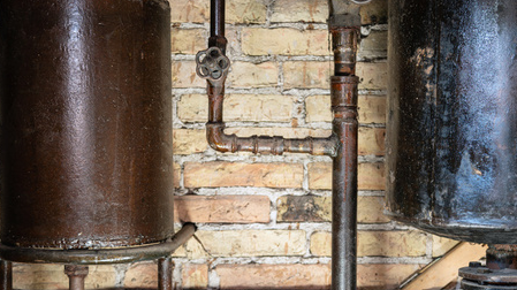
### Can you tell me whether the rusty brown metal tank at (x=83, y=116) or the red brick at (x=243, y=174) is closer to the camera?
the rusty brown metal tank

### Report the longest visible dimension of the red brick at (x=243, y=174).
0.27 m

